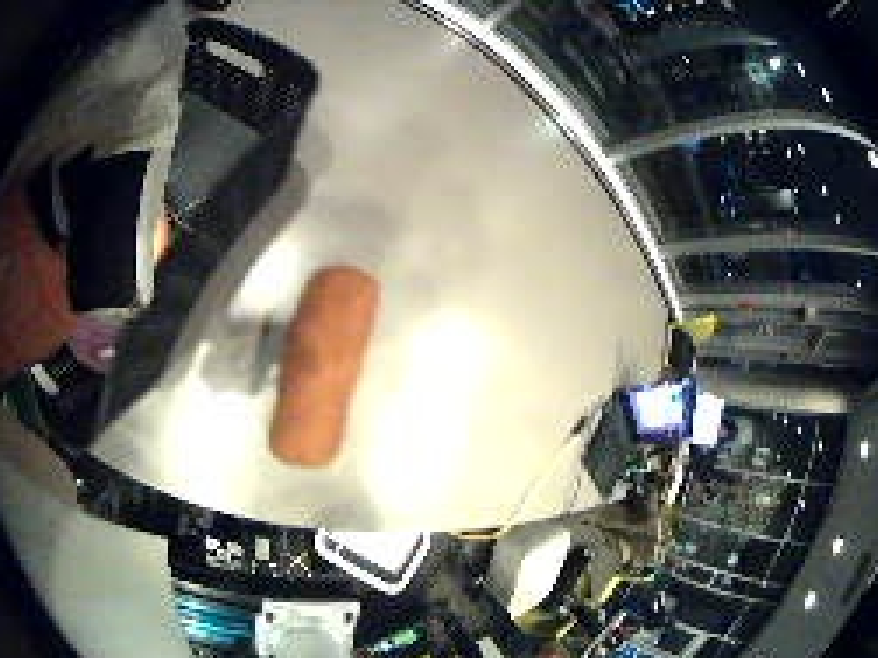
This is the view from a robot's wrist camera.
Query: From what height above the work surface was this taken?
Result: It's 32.4 cm up.
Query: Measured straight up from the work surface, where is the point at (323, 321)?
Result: Its height is 7.4 cm.
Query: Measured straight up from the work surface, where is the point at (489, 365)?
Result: Its height is 0.0 cm.
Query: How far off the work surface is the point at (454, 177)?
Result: It's 0.0 cm up.
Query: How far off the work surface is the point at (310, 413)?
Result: It's 8.0 cm up.
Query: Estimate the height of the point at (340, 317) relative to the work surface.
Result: It's 7.5 cm up.
